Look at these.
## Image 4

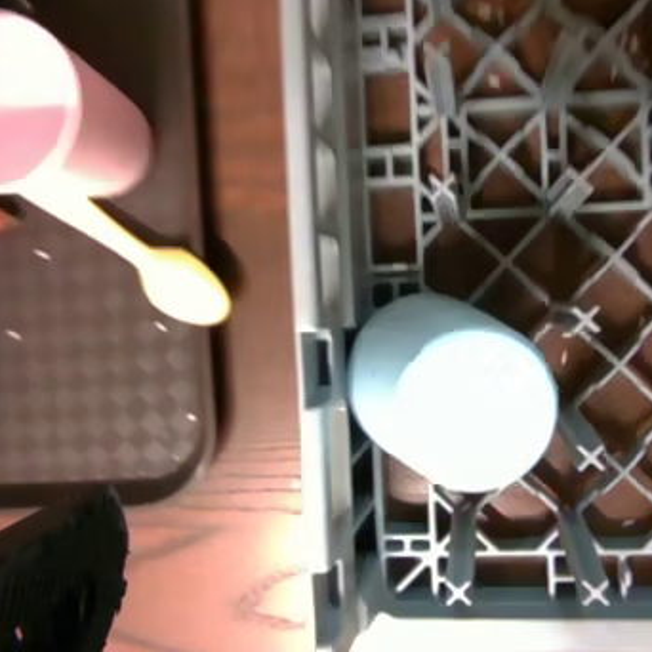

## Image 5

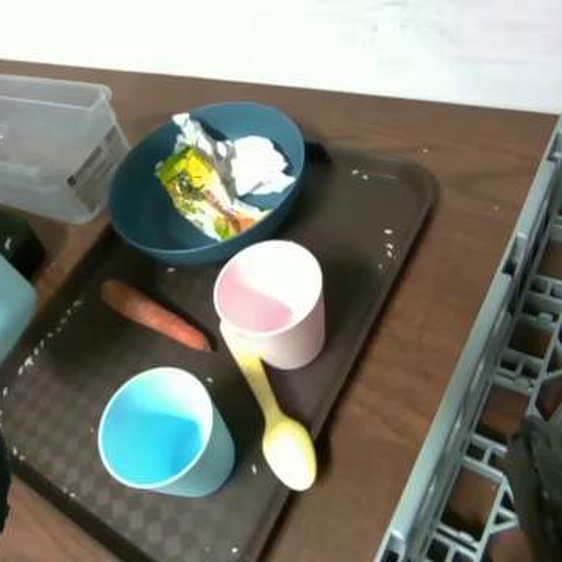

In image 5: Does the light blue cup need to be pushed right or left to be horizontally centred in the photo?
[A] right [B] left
[A]
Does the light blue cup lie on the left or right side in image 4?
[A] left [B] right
[B]
